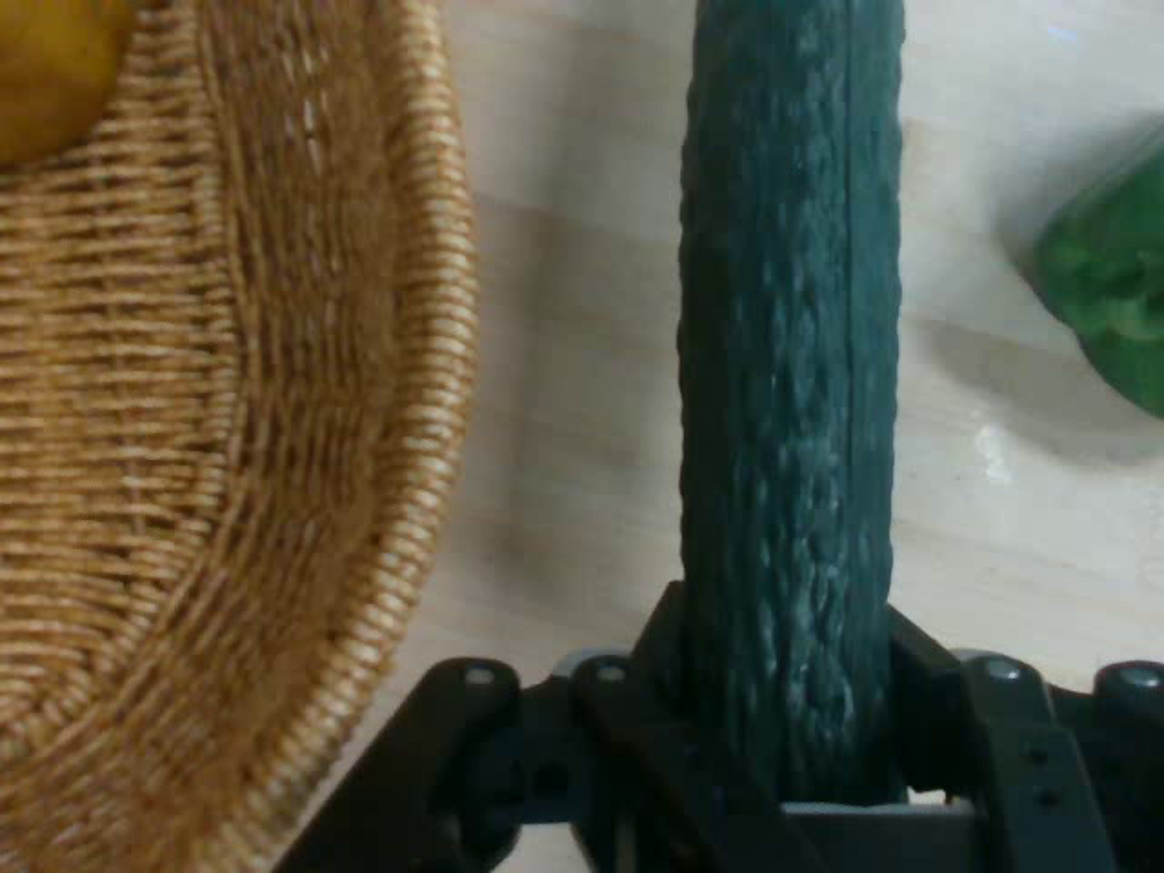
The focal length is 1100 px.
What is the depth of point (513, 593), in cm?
23.4
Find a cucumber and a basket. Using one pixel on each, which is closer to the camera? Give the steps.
Cucumber: at (792, 364), depth ≈ 14.4 cm
Basket: at (220, 473), depth ≈ 22.3 cm
Depths: 14.4 < 22.3
Closer to the camera: cucumber
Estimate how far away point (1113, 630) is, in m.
0.248
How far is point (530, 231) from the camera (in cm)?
24.7
